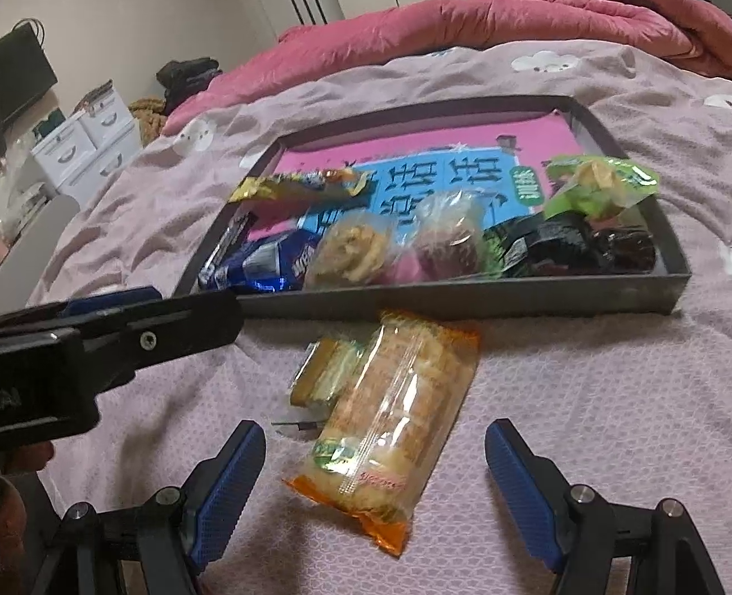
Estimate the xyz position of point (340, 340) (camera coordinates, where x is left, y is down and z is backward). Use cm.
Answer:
(1.2, 2.0, -16.0)

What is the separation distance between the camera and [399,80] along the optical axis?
375mm

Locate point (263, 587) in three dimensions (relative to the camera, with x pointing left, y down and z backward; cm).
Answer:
(4.6, 12.3, -10.4)

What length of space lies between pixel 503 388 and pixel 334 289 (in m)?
0.089

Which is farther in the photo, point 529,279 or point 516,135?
point 516,135

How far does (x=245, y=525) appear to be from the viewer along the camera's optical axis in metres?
0.128

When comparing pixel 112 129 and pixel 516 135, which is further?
pixel 112 129

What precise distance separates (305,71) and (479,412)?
690mm

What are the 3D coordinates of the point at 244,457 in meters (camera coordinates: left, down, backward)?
(0.037, 0.047, -0.091)

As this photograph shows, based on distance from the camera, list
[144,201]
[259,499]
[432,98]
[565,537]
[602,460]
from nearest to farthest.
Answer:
1. [565,537]
2. [602,460]
3. [259,499]
4. [432,98]
5. [144,201]

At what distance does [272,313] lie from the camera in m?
0.186

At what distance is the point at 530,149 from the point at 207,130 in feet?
1.719

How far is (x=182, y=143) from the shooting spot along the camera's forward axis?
496 millimetres

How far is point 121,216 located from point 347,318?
0.446 metres

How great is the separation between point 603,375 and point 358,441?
11.0 cm

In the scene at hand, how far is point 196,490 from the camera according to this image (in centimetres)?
7.1

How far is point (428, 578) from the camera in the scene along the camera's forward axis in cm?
9.3

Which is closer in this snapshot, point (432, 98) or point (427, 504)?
point (427, 504)

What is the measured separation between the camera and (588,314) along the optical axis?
0.139 m

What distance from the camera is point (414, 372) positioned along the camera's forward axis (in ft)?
0.435

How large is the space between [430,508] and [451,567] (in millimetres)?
26

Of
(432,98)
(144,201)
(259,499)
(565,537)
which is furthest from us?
(144,201)

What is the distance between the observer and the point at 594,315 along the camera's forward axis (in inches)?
5.46
